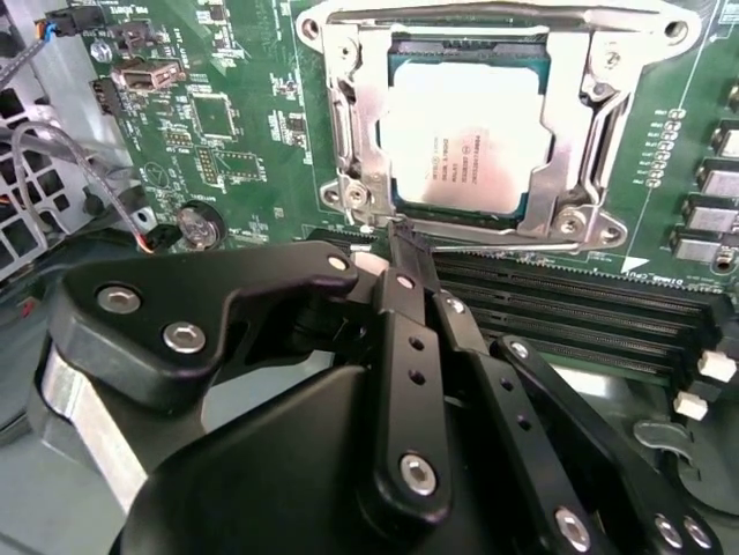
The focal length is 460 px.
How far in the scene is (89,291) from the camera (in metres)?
0.073

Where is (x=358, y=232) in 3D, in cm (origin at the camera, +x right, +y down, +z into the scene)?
(-0.4, -1.6, 17.6)

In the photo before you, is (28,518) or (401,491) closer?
(401,491)

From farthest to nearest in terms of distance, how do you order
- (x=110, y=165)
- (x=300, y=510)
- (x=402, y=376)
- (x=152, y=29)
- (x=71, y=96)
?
1. (x=110, y=165)
2. (x=71, y=96)
3. (x=152, y=29)
4. (x=402, y=376)
5. (x=300, y=510)

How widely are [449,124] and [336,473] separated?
0.098 m

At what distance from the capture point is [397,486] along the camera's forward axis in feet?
0.205

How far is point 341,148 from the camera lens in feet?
0.488

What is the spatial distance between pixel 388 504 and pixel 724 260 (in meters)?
0.128

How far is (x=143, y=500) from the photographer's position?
0.054m

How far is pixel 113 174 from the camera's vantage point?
0.227m

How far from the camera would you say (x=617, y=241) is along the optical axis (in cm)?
13.9

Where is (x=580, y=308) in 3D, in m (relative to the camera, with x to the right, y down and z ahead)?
(0.072, 0.012, 0.156)

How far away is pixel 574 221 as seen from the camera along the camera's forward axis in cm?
13.6

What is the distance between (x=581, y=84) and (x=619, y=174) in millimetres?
29

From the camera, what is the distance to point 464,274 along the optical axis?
0.548 ft

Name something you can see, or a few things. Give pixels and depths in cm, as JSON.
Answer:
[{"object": "cpu cover", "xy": [574, 121], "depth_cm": 11.9}, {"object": "coin battery", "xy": [199, 223], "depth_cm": 19.7}]

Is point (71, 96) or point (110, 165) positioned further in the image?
point (110, 165)
